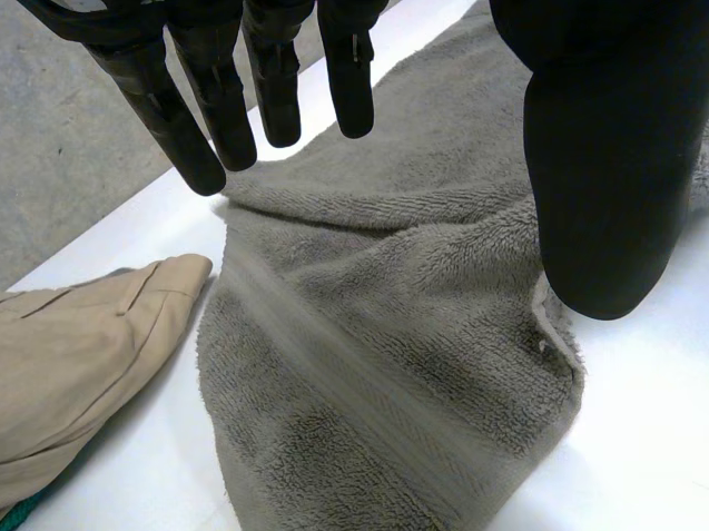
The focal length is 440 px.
depth reading for pixel (671,383) ... 15.9 cm
depth reading for pixel (623,385) ... 16.6 cm
depth reading for pixel (215,414) ... 22.6 cm
depth reading for pixel (143,304) ... 30.6 cm
